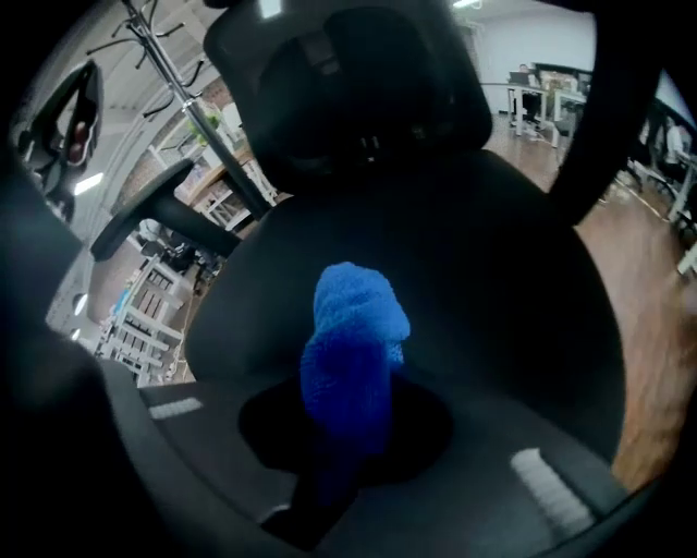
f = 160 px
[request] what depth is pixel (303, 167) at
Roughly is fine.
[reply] 33 centimeters
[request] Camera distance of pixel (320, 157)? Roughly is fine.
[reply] 30 centimeters
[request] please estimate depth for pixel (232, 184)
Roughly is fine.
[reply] 76 centimeters
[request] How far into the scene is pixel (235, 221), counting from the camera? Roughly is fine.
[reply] 241 centimeters
